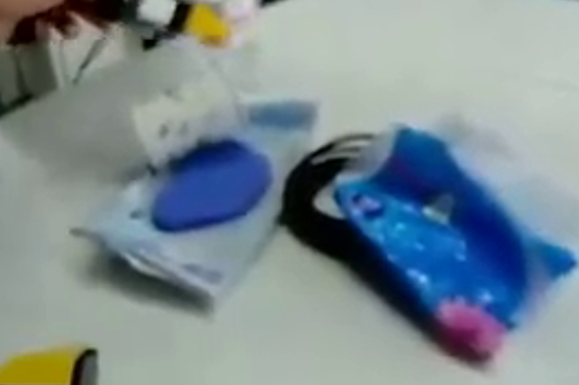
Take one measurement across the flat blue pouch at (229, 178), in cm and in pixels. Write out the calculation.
Real size ≈ 9.1 cm
Edges: (153, 200), (272, 167)
Apparent size = √((272 - 153)² + (200 - 167)²) = 123 px
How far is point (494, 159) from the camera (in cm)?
25.1
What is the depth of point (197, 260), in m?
0.266
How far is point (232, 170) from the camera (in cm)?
34.5
